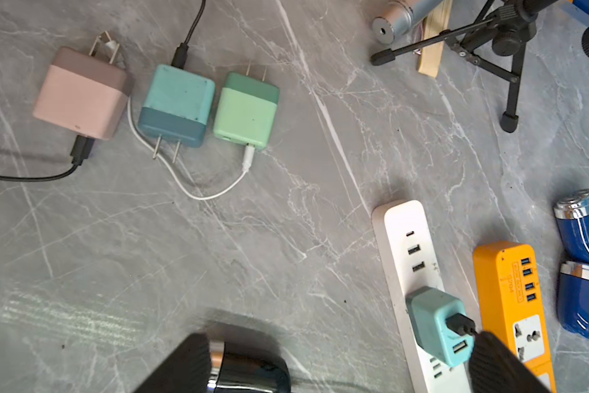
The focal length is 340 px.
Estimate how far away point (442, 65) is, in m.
0.359
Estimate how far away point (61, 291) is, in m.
0.225
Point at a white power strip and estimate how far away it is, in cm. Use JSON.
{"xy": [441, 384], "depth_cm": 28.7}
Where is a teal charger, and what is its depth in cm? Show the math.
Position in the image: (178, 102)
Edge pixels: (167, 140), (186, 71)
Span in the image = √((186 - 167)² + (140 - 71)²) = 72 px
True span ≈ 4.8 cm
Distance from the camera = focal length · true span / span in the image = 340 · 4.8 / 72 = 22.7 cm
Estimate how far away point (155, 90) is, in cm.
23.5
